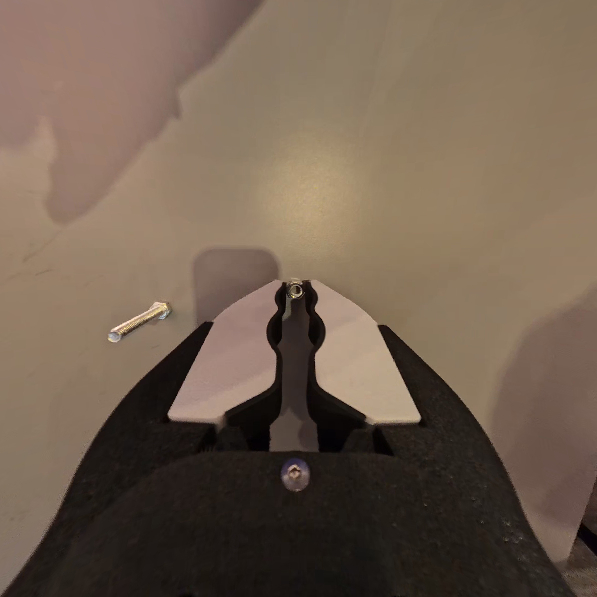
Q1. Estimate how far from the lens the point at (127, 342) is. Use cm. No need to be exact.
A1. Depth: 15 cm.

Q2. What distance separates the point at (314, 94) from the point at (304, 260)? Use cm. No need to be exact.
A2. Roughly 8 cm in a straight line.

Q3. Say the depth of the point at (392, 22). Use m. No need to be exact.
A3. Maybe 0.12 m.

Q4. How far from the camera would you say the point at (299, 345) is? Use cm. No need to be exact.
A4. Roughly 16 cm.

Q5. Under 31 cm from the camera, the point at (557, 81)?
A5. Yep.

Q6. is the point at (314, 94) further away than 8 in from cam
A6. Nope.

